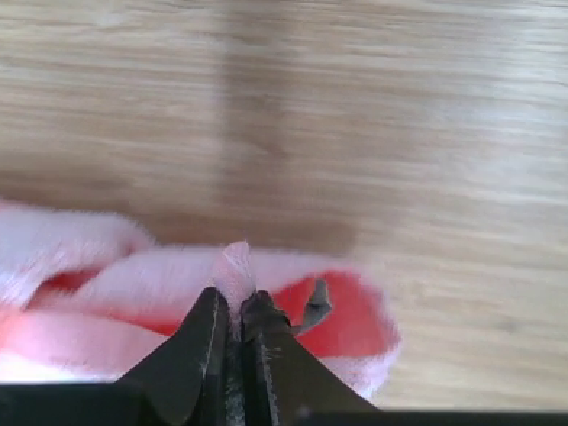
Depth ordering question: point <383, 223> in front of point <523, 19> relative to the camera? Reply YES or NO. NO
Find the depth of point <500, 128>. Round it. Answer in a sentence. From the viewpoint of this photo, point <500, 128> is 17 centimeters away.
What depth would a depth sensor at the camera report for point <316, 290>? Round it. Answer in a sentence. From the viewpoint of this photo, point <316, 290> is 16 centimeters away.
What's the depth to point <565, 242>? Round it. Answer in a sentence. The depth of point <565, 242> is 19 centimeters.
Where along the depth axis is point <371, 196>, counting from the camera? Round it. Answer in a sentence. The camera is separated from point <371, 196> by 19 centimeters.
Camera distance of point <161, 286>? Round it. Answer in a sentence. The distance from the camera to point <161, 286> comes out to 17 centimeters.
